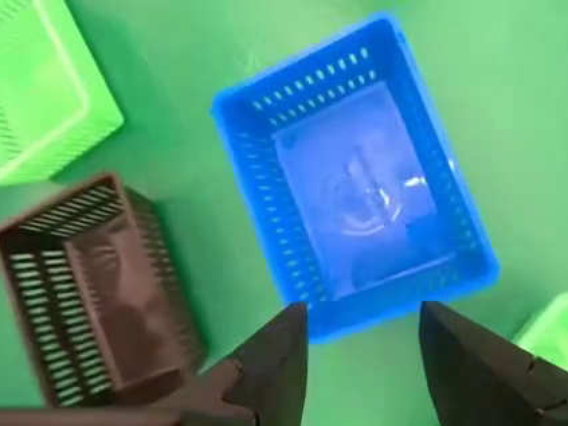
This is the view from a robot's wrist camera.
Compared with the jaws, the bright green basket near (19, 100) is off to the left.
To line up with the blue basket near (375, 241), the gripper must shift right.
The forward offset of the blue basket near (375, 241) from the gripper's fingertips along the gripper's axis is 17.5 cm.
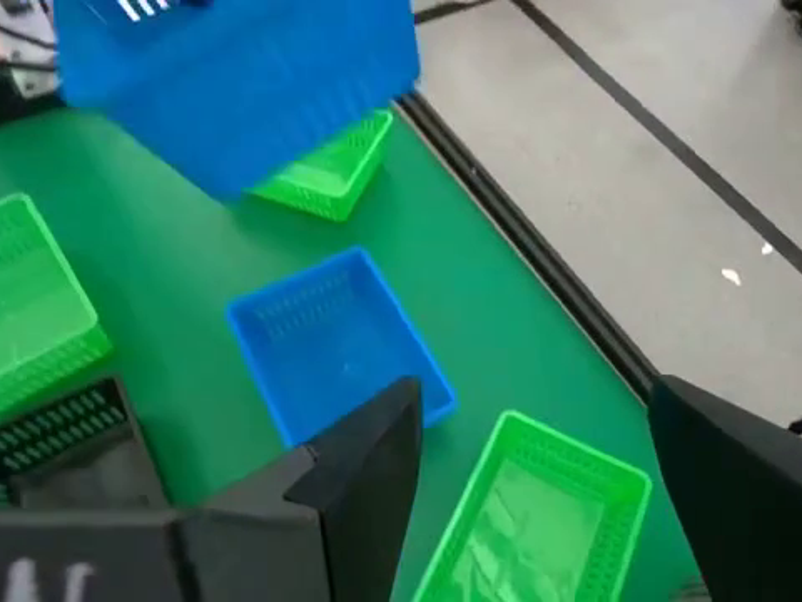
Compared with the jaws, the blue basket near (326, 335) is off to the left.
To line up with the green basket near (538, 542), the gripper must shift right.
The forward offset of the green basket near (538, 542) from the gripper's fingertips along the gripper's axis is 20.9 cm.
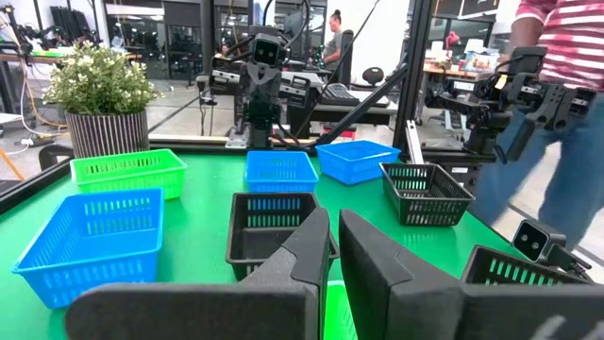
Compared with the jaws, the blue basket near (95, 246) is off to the left.
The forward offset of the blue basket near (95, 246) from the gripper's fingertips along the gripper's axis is 21.0 cm.
